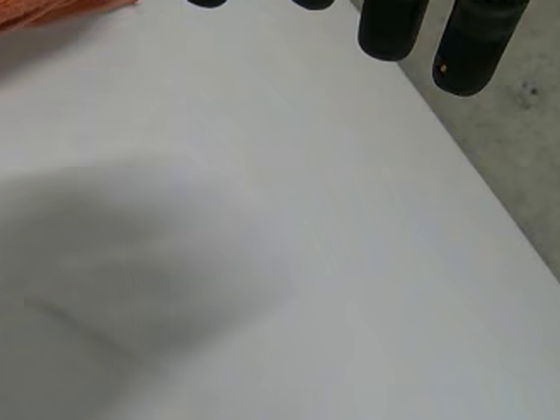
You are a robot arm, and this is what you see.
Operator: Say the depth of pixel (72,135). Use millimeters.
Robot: About 269 millimeters.
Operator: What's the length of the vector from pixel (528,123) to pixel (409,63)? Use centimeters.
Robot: About 12.1 centimeters.
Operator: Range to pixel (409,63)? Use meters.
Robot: About 0.670 meters.
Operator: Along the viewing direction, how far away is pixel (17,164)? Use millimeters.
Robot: About 238 millimeters.
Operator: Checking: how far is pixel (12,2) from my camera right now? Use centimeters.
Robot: About 23.2 centimeters.
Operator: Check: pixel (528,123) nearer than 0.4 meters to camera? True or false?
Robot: False.
